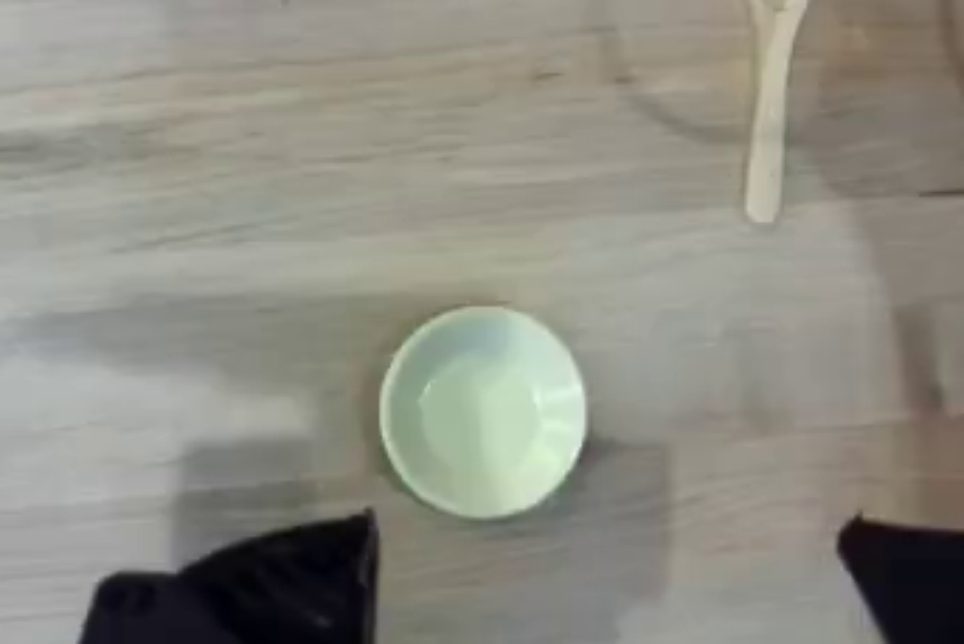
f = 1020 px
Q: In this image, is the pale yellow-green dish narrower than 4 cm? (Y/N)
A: N.
